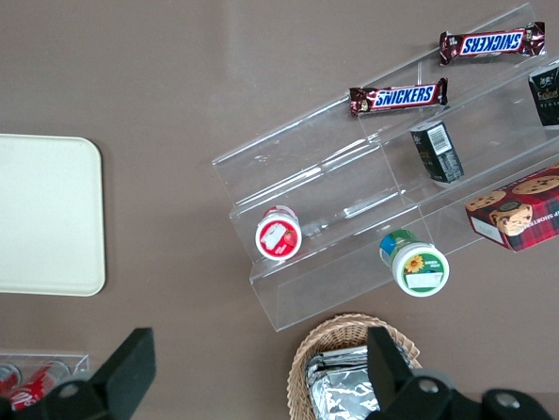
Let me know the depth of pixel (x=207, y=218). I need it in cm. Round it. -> 59
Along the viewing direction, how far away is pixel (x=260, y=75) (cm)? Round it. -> 55
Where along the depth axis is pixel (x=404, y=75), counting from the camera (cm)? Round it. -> 54
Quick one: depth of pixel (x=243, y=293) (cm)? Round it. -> 62
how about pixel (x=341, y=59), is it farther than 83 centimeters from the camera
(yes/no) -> no
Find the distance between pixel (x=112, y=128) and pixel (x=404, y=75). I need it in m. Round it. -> 0.44
